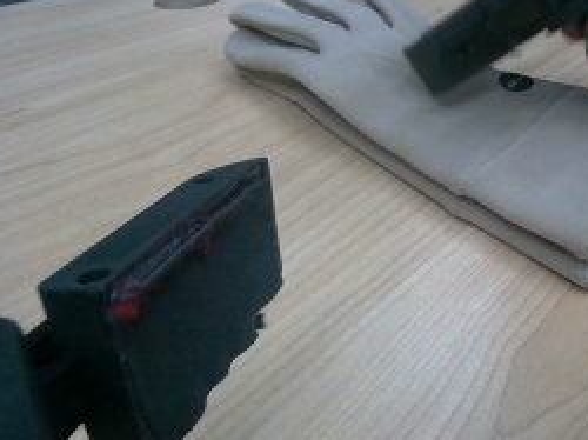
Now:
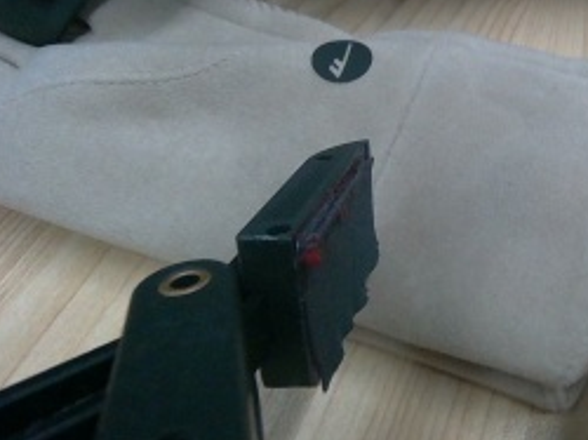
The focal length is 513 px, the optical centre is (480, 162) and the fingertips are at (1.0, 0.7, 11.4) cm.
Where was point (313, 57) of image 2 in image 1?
[501, 76]
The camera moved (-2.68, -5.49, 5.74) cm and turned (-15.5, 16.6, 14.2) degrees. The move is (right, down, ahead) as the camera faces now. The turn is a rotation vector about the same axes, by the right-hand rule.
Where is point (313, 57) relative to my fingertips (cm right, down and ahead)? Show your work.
In image 1: (501, 76)
Lens distortion: small
Corrected for the turn = (501, 76) rotated by (15.5, -16.6, -14.2) degrees = (301, -66)
Shift in y = -66 - 57 = -123 px
Pixels from centre = -66 - 162 = -228 px
Depth = (focal length * move down - pixels from centre * move ahead) / shift = (513 * (-5.49) - (-228) * 5.74) / (-123) = (-2816.37 - (-1308.72)) / (-123) = -1507.65 / (-123) = 12.3 cm
Right of the camera = (x - centre x) * depth / focal length = (313 - 480) * 12.3 / 513 = -4.0 cm
Down from the camera = (y - centre y) * depth / focal length = (57 - 162) * 12.3 / 513 = -2.5 cm
Offset = (right, down, depth) - fingertips = (-4.0, -2.5, 12.3) - (1.0, 0.7, 11.4) = (-5.0, -3.2, 0.9) cm
Would the fingertips close on that exact spot? no
